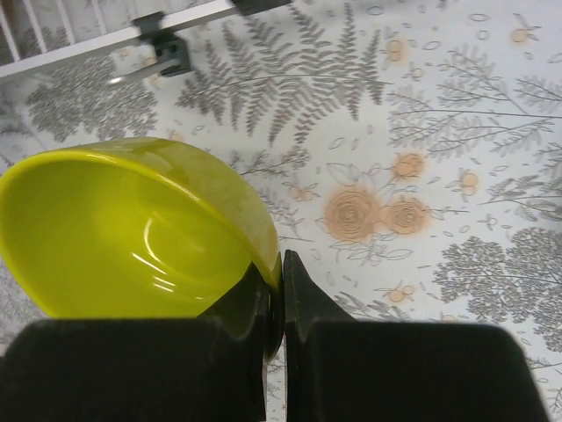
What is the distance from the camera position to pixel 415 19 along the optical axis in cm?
23.0

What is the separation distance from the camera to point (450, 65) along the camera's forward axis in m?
0.23

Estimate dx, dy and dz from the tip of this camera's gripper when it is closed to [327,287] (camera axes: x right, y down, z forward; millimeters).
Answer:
(40, 42, 142)

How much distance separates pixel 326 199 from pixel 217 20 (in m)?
0.15

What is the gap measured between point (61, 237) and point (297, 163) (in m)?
0.17

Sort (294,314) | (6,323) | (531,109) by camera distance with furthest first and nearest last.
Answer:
(6,323), (531,109), (294,314)

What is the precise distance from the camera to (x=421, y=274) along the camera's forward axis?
27.4 cm

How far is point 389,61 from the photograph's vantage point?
239 millimetres

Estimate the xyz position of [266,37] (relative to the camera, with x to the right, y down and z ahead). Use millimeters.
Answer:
(-11, -128, 248)

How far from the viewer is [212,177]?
11.3 cm

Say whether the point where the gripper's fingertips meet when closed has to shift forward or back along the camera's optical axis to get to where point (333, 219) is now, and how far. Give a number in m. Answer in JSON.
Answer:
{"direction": "forward", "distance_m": 0.126}

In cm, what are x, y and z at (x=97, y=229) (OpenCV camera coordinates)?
(-8.4, 0.6, 15.7)

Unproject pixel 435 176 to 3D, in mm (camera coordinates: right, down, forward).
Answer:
(114, -28, 253)

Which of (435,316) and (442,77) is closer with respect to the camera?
(442,77)

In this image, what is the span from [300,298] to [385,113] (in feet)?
0.64

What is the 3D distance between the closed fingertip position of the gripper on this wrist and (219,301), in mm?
60

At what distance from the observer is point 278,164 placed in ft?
0.89

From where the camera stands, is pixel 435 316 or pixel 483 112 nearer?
pixel 483 112

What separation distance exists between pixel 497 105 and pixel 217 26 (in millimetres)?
206

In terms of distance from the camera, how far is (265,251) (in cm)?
10.8

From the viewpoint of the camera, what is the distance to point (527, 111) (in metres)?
0.23

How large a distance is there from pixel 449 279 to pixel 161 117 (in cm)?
26.3

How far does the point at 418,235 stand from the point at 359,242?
45 mm

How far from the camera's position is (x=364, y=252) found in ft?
0.91

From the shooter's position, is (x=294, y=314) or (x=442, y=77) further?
(x=442, y=77)

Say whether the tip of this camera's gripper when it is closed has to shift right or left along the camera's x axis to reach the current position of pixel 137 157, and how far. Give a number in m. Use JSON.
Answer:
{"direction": "left", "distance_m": 0.039}

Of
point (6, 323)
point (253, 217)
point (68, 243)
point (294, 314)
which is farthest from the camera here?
point (6, 323)
